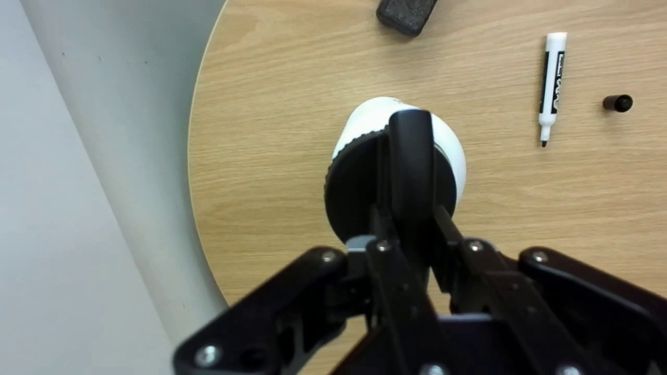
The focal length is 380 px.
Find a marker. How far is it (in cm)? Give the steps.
Location: (554, 58)
Edges: (545, 145), (557, 32)
Apparent size = sqrt((557 - 545)**2 + (145 - 32)**2) = 114 px
Physical size ~ 11.6 cm
Depth = focal length * physical size / apparent size = 380 * 11.6 / 114 = 38.7 cm
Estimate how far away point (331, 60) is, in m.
0.417
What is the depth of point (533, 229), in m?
0.455
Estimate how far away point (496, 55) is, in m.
0.409
